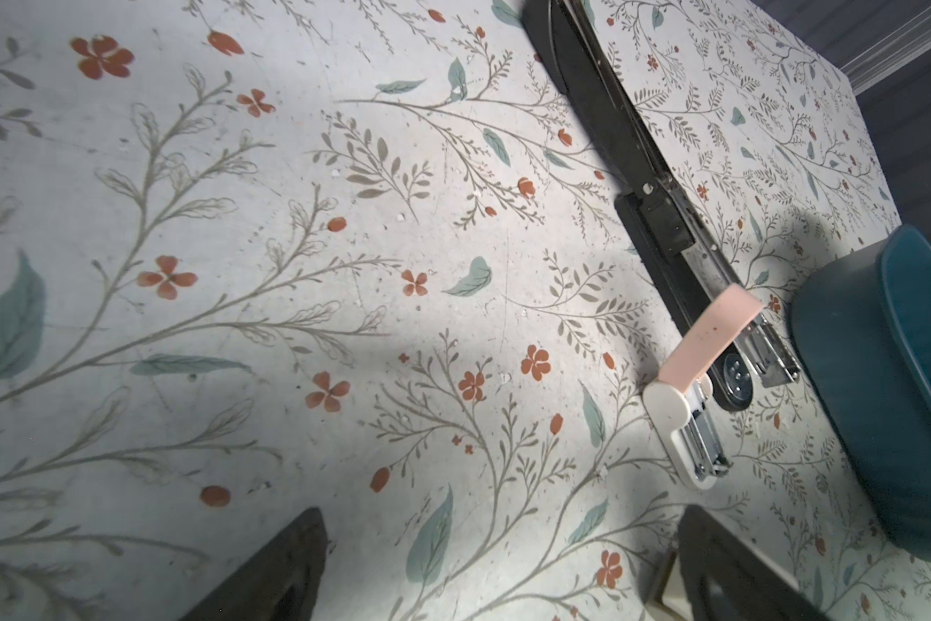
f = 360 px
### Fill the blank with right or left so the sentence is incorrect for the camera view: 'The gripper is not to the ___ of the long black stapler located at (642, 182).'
Left

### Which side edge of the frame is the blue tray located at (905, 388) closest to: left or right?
Right

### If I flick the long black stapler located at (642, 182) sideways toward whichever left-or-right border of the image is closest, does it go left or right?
Right

